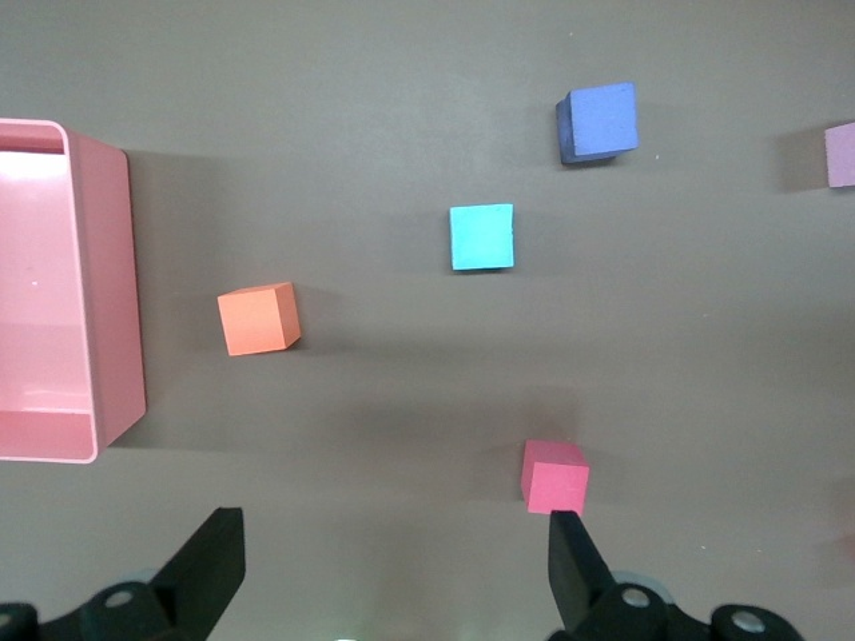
Question: Suppose the image were accidentally flipped top-to-bottom. On which side of centre would the block @ 259,319 then be, left or right?
A. right
B. left
Answer: B.

Question: If the block @ 259,319 were slid sideways to the nearer side edge of the photo, which edge would it reach, right or left?
A. left
B. right
Answer: A.

Question: Hit the pink bin @ 72,393 sideways toward the nearest side edge of the frame. Which way is that, right or left?
A. right
B. left
Answer: B.

